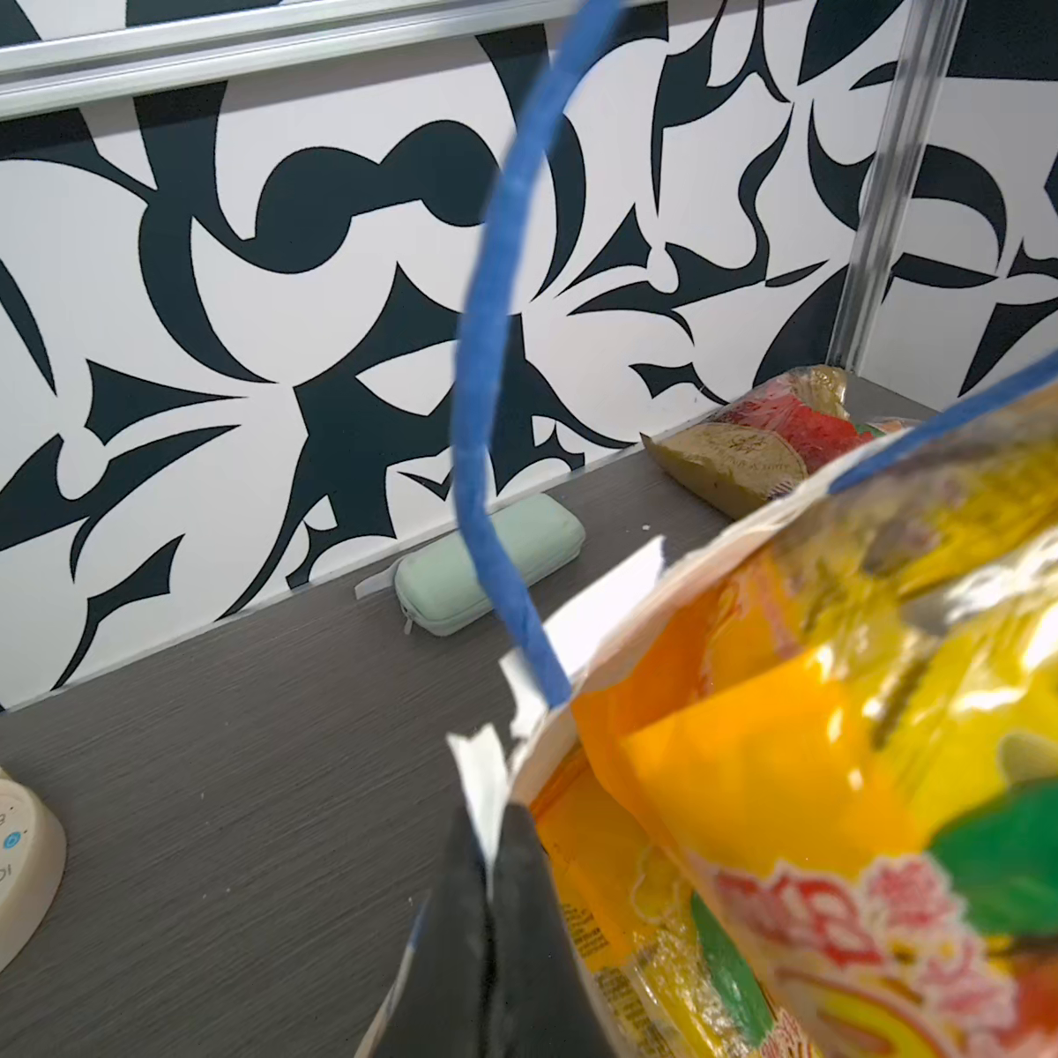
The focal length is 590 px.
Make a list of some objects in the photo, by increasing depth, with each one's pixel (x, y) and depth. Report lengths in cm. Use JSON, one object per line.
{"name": "mint green pencil case", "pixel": [437, 587], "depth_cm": 51.2}
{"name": "red brown food package", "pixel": [755, 449], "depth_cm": 55.6}

